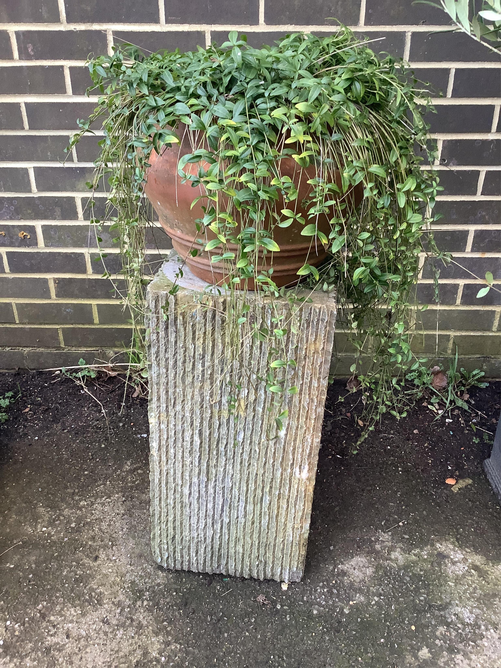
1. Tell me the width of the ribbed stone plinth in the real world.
Around 36 cm, I'd say.
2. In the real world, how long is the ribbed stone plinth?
It comes to about 59 cm.
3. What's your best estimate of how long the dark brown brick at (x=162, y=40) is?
My estimate is 25 cm.
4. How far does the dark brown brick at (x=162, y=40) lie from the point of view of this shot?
Maybe 182 cm.
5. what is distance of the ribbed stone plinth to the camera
It's roughly 141 cm from the lens.
